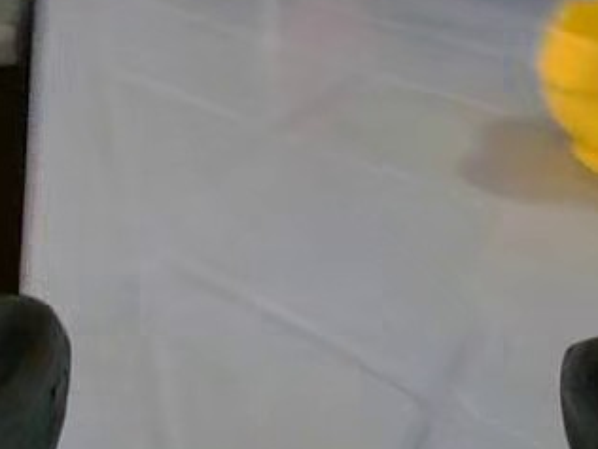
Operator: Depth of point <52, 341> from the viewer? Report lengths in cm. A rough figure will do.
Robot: roughly 9 centimetres
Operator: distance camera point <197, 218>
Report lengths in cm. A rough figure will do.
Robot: roughly 25 centimetres
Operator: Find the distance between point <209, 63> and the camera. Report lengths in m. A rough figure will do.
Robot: roughly 0.39 metres
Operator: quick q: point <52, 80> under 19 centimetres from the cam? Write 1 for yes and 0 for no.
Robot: 0
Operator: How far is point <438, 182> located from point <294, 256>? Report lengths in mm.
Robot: roughly 85 millimetres
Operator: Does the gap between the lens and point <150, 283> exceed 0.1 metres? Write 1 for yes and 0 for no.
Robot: 1
